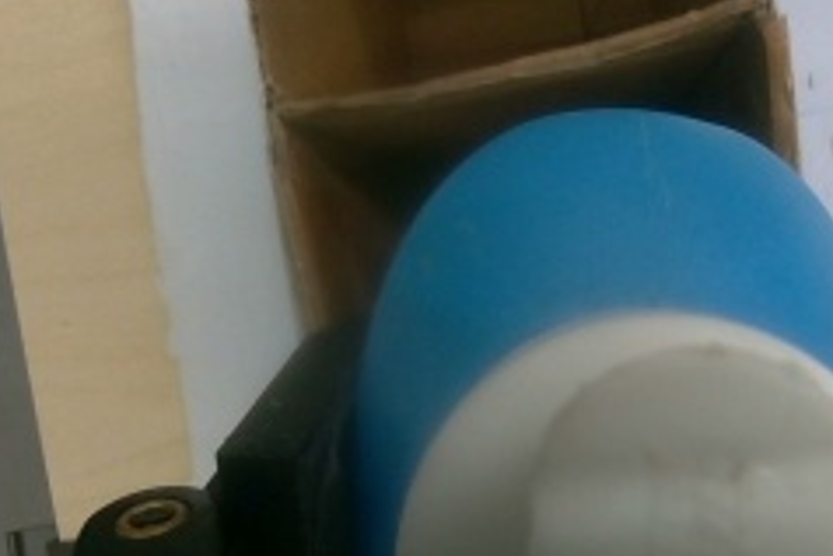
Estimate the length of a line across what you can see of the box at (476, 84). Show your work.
Real size ≈ 9.7 cm
Edge pixels: (270, 113), (787, 42)
Size in pixels = sqrt((787 - 270)^2 + (113 - 42)^2) = 522 px
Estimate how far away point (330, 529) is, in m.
0.078
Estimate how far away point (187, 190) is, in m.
0.330
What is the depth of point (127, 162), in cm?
34.4
